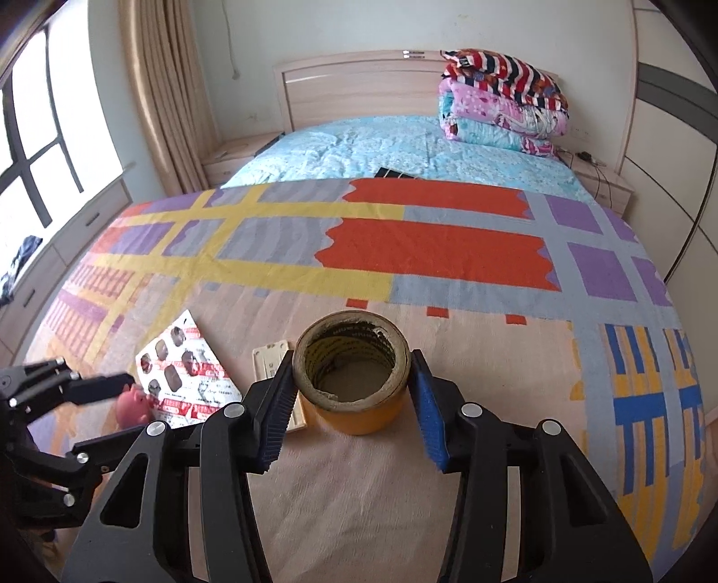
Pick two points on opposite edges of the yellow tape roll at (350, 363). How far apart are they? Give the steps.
True size: about 4.5 cm
Opposite edges: (292, 360), (406, 382)
Size in the image = sqrt((406 - 292)^2 + (382 - 360)^2) = 116 px
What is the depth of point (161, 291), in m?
0.205
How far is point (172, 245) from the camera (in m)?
0.250
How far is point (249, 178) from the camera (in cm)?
104.1
